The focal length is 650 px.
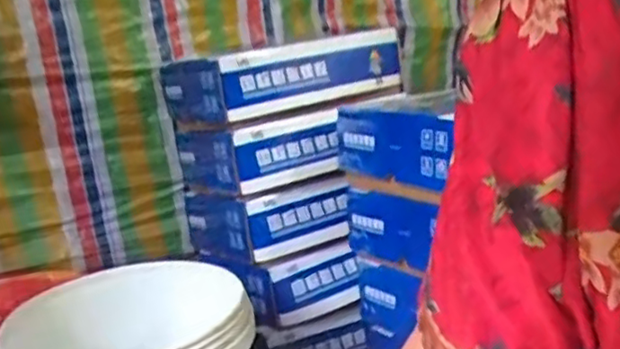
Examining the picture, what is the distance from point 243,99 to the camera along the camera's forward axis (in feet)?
3.454

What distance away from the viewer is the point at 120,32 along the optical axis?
119.2cm

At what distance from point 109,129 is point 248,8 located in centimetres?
36.2

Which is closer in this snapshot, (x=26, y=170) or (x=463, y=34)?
(x=26, y=170)

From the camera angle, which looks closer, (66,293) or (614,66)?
(614,66)

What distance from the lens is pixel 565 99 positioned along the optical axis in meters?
0.230

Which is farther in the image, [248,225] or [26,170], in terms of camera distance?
[26,170]

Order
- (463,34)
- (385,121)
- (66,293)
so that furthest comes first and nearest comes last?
(463,34)
(385,121)
(66,293)

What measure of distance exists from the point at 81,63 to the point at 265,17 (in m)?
0.361

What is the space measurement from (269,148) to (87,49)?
0.393 meters

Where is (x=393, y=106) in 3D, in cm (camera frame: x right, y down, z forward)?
(14.5, -11.8, 113.8)

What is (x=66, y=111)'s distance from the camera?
1.249 m

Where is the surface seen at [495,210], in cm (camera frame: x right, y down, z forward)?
(7.4, 1.4, 26.1)

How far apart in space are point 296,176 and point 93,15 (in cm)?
46.7

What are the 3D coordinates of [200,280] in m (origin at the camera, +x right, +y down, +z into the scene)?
(-0.158, 0.153, 0.944)

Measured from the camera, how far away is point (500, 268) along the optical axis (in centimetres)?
26.4

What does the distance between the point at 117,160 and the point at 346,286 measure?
20.14 inches

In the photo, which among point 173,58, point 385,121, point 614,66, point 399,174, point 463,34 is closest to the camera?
point 614,66

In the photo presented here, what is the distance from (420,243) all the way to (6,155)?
2.604 ft

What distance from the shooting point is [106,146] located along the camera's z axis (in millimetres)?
1292

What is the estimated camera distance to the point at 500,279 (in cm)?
26.3

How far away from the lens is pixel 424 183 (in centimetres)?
98.9

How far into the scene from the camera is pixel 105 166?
1301 mm
